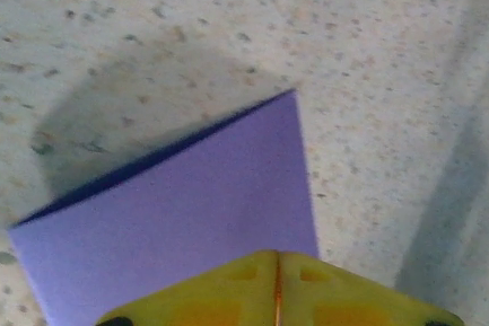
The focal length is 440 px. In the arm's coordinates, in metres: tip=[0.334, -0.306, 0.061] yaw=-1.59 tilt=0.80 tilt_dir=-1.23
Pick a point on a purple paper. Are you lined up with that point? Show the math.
Purple paper: at (225, 199)
Spot straight below the gripper: (165, 206)
Gap right in the image ≈ 0.021 m
Gap up in the image ≈ -0.005 m
Image right, in the arm's axes = (cos(yaw), sin(yaw)) = (cos(-1.59), sin(-1.59)) = (-0.019, -1.000)
Image up, in the arm's axes = (-sin(yaw), cos(yaw)) = (1.000, -0.019)
Move = gap right · image right + gap up · image up = 0.021 · (-0.019, -1.000) + (-0.005) · (1.000, -0.019) = (-0.005, -0.021) m
Target = tip + move = (0.334, -0.306) + (-0.005, -0.021) = (0.329, -0.327) m
Distance to move = √((-0.005)² + (-0.021)²) = 0.022 m
Lined up (within 0.02 m)? 0.022 ≥ 0.02, so no
